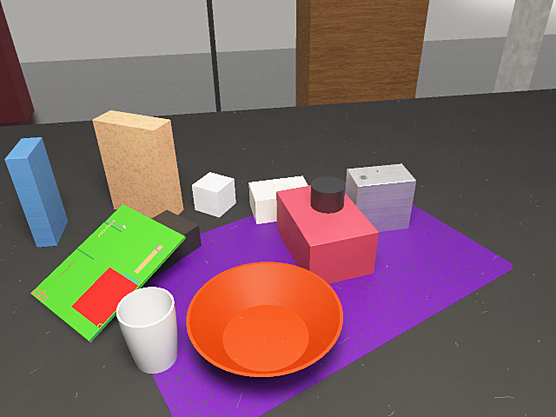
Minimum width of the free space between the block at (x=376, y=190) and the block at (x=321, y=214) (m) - 0.01 m
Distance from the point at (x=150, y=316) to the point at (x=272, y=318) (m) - 0.11 m
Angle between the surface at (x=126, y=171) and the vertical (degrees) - 0°
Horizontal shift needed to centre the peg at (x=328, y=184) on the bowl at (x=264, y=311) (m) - 0.16 m
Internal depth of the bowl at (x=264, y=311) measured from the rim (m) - 0.03 m
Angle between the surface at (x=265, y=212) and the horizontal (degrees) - 90°
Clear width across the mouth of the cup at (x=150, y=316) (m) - 0.04 m
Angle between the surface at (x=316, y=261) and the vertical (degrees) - 0°
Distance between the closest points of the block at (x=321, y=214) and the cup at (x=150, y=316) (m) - 0.14 m
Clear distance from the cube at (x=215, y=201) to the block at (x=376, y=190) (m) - 0.14 m
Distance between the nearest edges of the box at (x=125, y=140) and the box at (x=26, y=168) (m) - 0.06 m
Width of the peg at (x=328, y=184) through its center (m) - 0.04 m
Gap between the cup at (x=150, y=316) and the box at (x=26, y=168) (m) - 0.20 m
